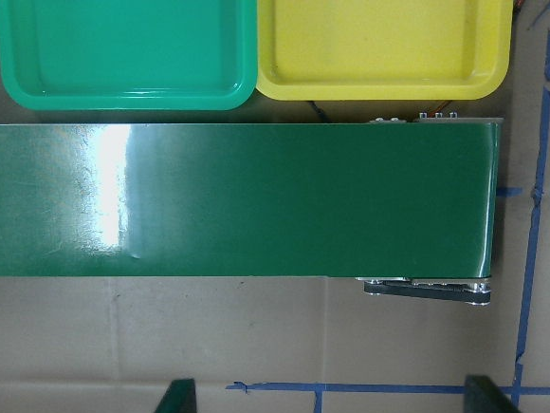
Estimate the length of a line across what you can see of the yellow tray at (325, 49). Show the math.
Actual size ≈ 25.1 cm
Edge pixels: (259, 49), (508, 49)
Size in the image = 508 - 259 = 249 px
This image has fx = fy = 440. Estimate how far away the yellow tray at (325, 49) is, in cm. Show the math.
Depth = focal length * actual size / size in the image = 440 * 25.1 / 249 = 44.4 cm
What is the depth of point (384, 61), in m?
0.47
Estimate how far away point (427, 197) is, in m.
0.42
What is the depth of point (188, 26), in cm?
45.9
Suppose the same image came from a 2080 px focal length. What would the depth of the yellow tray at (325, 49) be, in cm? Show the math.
Depth = focal length * actual size / size in the image = 2080 * 25.1 / 249 = 209.7 cm
